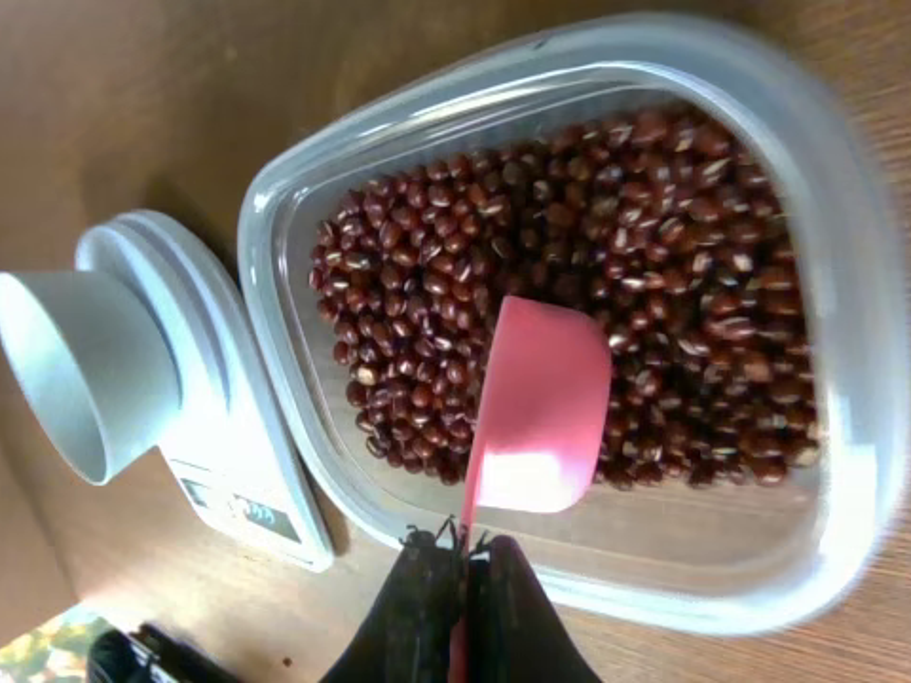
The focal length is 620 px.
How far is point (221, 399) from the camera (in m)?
0.322
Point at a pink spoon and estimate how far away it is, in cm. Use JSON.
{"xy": [562, 348], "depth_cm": 13.2}
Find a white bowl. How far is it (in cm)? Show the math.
Location: (86, 350)
Opposite edges: (46, 272), (138, 455)
Span in pixels = sqrt((138 - 46)**2 + (455 - 272)**2) = 205 px
True span ~ 10.1 cm
Depth = focal length * true span / span in pixels = 620 * 10.1 / 205 = 30.5 cm
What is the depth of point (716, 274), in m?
0.134
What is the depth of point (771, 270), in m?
0.124
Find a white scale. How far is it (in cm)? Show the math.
Location: (224, 444)
Opposite edges: (126, 212), (286, 558)
Span in pixels = sqrt((286 - 126)**2 + (558 - 212)**2) = 381 px
True span ~ 22.4 cm
Depth = focal length * true span / span in pixels = 620 * 22.4 / 381 = 36.5 cm
